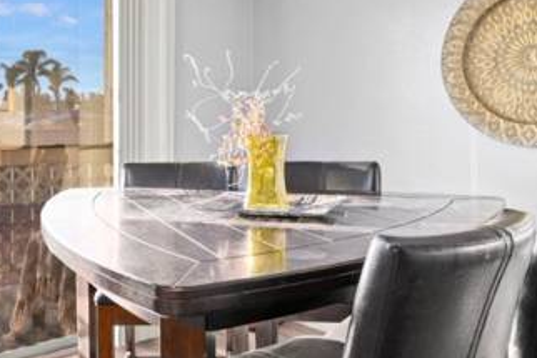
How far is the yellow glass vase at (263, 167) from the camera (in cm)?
197.9
